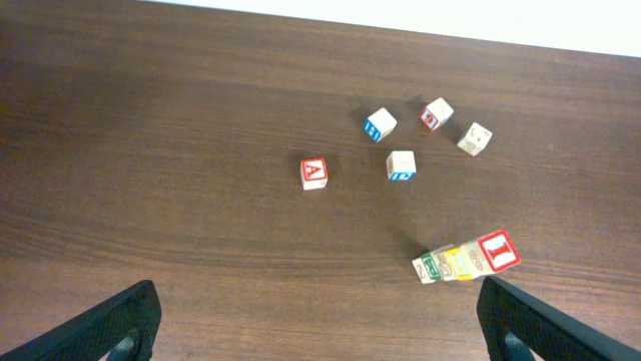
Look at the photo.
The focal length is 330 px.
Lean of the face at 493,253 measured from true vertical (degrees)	88
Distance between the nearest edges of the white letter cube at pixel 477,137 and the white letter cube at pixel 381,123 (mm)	100
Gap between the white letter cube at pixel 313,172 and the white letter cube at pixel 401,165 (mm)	88
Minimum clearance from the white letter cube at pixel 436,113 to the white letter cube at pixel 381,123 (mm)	54
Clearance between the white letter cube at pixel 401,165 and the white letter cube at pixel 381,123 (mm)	28
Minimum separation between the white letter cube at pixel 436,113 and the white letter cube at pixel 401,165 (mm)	70
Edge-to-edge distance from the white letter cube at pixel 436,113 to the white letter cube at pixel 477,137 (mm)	32
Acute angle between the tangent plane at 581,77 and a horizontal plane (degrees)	0
